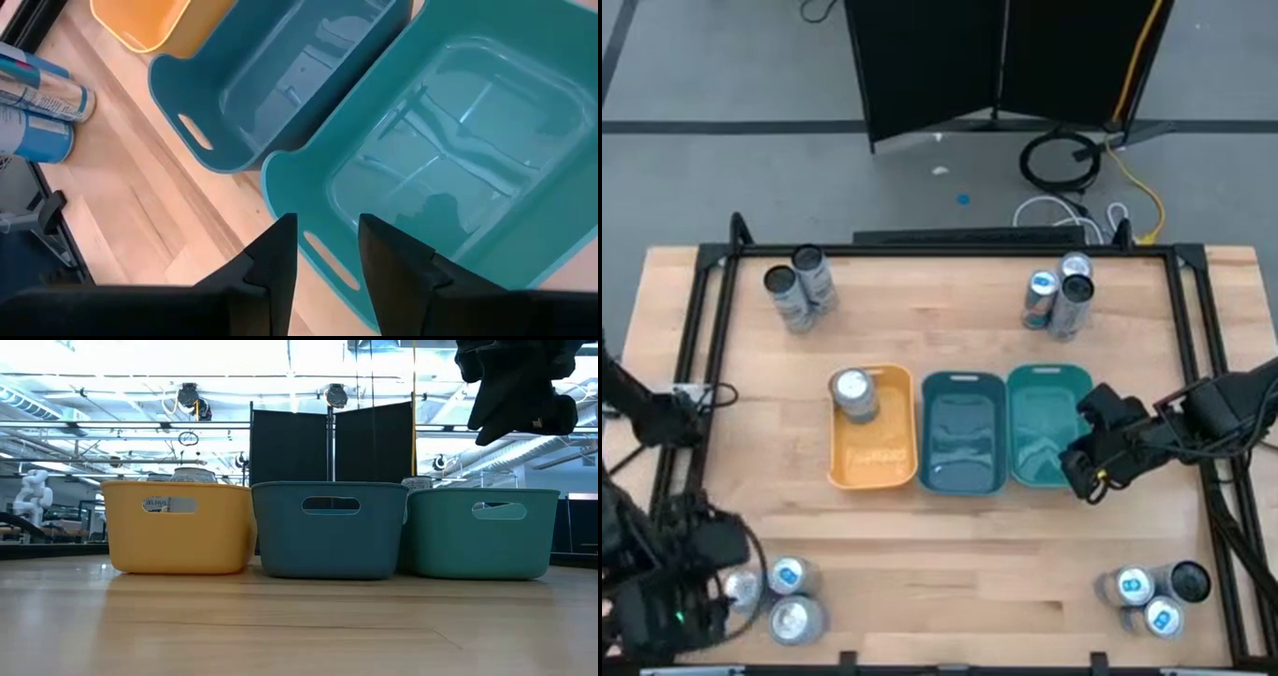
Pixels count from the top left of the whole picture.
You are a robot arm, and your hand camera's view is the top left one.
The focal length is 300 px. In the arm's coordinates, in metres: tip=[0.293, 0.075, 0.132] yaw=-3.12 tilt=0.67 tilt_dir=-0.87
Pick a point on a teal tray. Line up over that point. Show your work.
Teal tray: at (449, 160)
Spot straight below the gripper: (395, 217)
Gap right in the picture ≈ 0.040 m
Gap up in the picture ≈ 0.042 m
Picture right, in the arm's axes = (cos(yaw), sin(yaw)) = (cos(-3.12), sin(-3.12)) = (-1.000, -0.022)
Picture up, in the arm's axes = (-sin(yaw), cos(yaw)) = (0.022, -1.000)
Move = gap right × picture right + gap up × picture up = 0.040 × (-1.000, -0.022) + 0.042 × (0.022, -1.000) = (-0.039, -0.043) m
Target = tip + move = (0.293, 0.075) + (-0.039, -0.043) = (0.254, 0.032) m
Distance to move = √((-0.039)² + (-0.043)²) = 0.058 m
Lined up to begin with (within 0.02 m)? 0.058 ≥ 0.02, so no
